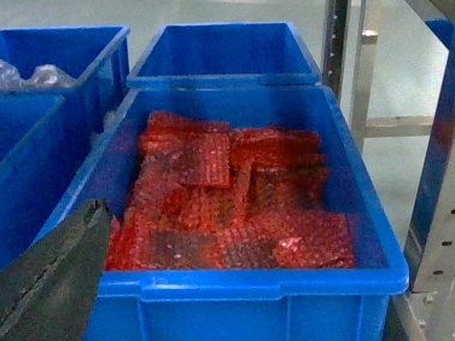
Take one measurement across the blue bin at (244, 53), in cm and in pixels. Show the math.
Real size ≈ 34.5 cm
Opposite edges: (142, 57), (310, 52)
Apparent size = sqrt((310 - 142)^2 + (57 - 52)^2) = 168 px
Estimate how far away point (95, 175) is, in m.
0.589
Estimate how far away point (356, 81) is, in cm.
112.3
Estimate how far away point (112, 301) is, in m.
0.420
